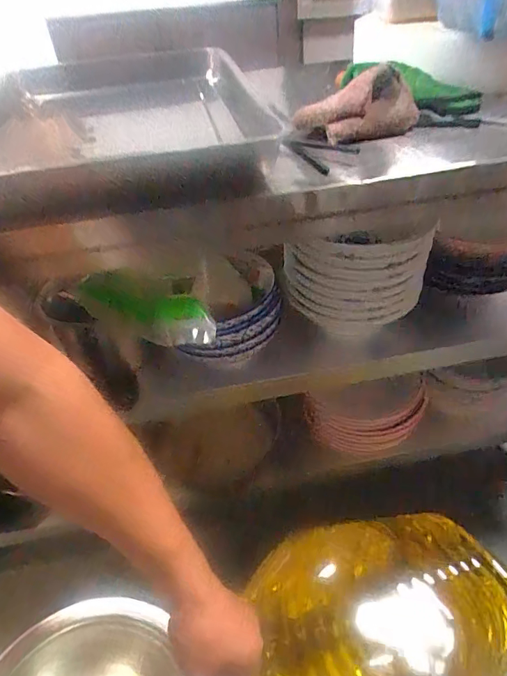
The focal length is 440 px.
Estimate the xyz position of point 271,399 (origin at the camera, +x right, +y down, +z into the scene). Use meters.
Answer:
(0.031, 0.104, 0.736)

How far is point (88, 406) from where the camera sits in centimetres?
32.2

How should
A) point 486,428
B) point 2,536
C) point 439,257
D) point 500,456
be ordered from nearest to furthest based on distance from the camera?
point 439,257 < point 2,536 < point 486,428 < point 500,456

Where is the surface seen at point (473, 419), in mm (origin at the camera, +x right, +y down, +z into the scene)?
(467, 172, 928)

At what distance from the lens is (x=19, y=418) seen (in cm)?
29.9

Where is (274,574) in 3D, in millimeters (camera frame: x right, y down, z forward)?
(31, 342, 631)

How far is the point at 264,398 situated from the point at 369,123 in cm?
43.8

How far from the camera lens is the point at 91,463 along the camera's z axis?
0.321m

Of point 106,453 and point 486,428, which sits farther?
point 486,428

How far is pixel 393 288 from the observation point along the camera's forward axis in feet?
2.130

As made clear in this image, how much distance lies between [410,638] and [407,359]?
1.362ft

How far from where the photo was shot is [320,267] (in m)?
0.635

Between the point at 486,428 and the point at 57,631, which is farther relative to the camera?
the point at 486,428

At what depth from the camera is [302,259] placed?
631 millimetres

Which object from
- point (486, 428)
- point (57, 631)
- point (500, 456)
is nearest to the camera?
point (57, 631)

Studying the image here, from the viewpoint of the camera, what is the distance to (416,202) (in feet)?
1.561

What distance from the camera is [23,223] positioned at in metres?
0.418

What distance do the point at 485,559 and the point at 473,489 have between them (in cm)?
44.0

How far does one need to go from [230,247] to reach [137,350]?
0.739 feet

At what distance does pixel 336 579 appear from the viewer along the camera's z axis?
633mm

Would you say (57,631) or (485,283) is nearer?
(57,631)

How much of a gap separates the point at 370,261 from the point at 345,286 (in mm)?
63

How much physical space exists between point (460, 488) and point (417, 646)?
0.577 metres
